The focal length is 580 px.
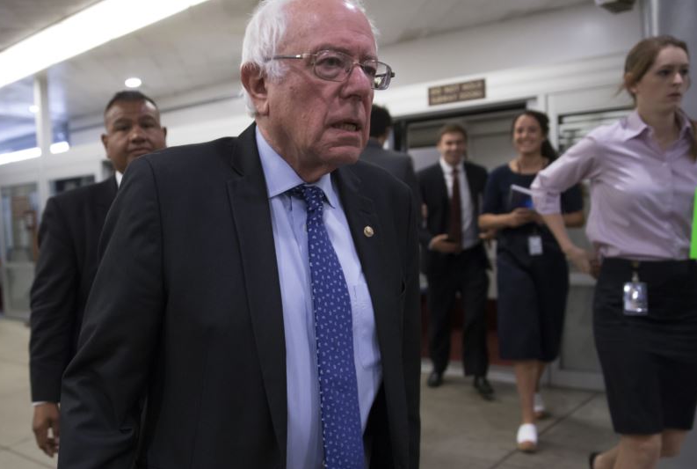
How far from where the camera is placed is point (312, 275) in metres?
1.22

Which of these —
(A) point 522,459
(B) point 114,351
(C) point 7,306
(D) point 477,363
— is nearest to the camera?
(B) point 114,351

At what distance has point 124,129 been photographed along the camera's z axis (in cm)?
235

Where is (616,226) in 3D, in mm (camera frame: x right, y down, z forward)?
(1085, -29, 2420)

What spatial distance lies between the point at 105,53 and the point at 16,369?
397cm

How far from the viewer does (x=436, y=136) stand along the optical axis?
25.9 ft

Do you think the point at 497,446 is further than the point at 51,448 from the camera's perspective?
Yes

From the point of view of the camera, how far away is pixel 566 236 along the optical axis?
9.26 feet

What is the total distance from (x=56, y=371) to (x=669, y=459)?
3.13 m

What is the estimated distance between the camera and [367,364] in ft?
4.25

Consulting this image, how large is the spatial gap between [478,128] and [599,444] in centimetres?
515

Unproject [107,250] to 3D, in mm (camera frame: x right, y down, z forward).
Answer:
(-489, 32, 1145)

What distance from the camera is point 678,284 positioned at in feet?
7.52

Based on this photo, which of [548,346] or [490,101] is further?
[490,101]

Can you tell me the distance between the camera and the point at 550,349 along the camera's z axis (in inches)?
156

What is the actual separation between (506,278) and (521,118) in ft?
3.65

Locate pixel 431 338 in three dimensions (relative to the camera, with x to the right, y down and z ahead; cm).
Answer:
(73, 93, 516)

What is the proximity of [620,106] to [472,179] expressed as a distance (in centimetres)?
131

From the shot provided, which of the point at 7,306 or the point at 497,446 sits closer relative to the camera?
the point at 497,446

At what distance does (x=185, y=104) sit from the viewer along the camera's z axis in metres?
9.63

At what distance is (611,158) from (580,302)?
9.80 ft

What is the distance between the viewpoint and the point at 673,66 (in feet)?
7.46

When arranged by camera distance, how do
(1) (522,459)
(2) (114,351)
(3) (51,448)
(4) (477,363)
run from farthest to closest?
(4) (477,363) → (1) (522,459) → (3) (51,448) → (2) (114,351)
